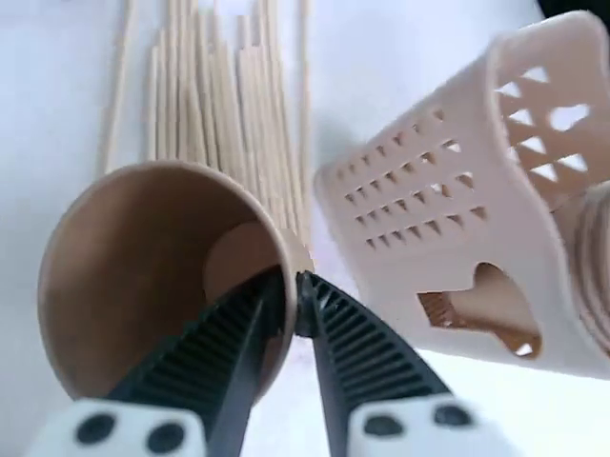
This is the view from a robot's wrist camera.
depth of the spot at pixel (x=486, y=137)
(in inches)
~6.4 inches
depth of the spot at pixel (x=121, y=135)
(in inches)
~10.5 inches
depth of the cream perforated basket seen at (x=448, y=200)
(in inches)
~7.8 inches
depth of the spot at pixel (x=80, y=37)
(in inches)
~10.7 inches
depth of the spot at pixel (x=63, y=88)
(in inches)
~10.3 inches
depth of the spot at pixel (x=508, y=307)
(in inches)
~8.0 inches
